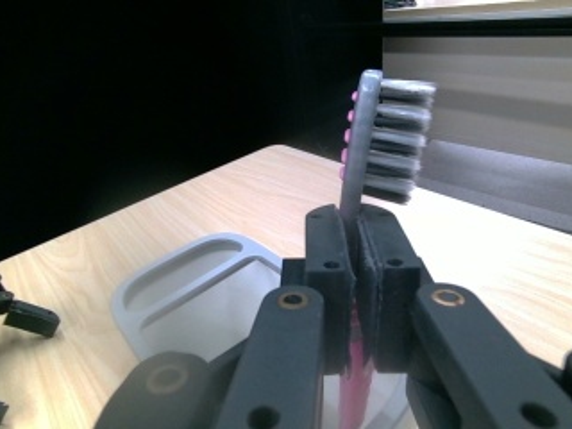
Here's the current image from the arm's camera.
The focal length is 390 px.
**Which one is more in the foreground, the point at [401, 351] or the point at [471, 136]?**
That's the point at [401, 351].

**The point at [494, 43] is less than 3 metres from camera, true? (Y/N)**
Y

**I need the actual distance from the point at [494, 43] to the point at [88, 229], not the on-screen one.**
approx 1.34 metres

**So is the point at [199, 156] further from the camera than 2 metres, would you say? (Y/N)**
N

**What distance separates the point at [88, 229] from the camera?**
Maybe 0.53 metres.

